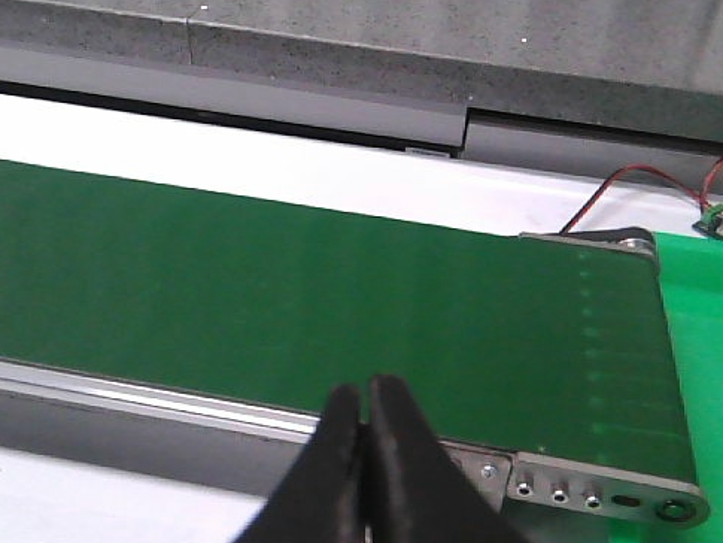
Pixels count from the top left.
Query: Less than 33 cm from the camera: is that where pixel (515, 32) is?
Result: Nope
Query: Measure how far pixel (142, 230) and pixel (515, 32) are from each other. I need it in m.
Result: 0.347
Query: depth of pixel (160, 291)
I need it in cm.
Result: 38.2
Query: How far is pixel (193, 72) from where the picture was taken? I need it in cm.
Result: 61.0
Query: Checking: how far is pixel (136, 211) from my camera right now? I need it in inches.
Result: 16.9
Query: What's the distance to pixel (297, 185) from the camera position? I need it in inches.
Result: 22.5
